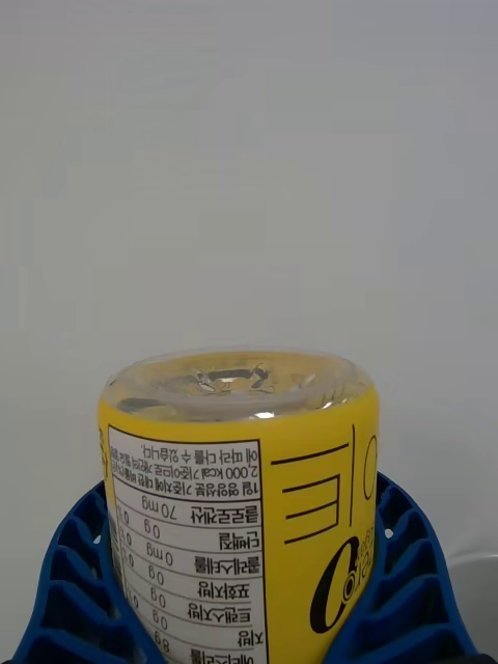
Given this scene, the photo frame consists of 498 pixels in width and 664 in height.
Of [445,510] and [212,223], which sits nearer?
[212,223]

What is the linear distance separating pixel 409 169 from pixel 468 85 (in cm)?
8.1

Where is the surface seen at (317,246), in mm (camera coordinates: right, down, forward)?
(48, -59, 276)

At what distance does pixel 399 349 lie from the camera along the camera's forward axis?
0.960ft

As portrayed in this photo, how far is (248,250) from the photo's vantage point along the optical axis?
0.270 meters

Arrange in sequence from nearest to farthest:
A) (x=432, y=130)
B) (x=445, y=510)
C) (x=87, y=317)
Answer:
(x=87, y=317)
(x=432, y=130)
(x=445, y=510)

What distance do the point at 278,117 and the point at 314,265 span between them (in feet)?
0.325

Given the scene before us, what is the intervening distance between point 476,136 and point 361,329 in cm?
16.7

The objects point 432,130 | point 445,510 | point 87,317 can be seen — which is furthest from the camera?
point 445,510

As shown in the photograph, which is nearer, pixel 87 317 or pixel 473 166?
pixel 87 317

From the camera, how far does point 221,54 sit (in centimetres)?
25.9

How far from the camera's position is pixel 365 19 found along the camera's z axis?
275 millimetres

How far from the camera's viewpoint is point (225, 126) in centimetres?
26.1

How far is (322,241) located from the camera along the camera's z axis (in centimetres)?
27.6

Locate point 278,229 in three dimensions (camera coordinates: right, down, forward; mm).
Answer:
(21, -69, 272)

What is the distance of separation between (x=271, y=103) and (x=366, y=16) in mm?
94

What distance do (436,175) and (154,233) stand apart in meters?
0.203

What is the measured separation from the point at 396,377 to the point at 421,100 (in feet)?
0.643

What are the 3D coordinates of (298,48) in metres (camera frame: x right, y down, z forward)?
(0.033, -0.188, 0.266)

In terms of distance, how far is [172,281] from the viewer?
26.3 centimetres

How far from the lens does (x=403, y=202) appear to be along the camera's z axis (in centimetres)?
28.3

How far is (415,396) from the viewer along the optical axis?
0.301 meters
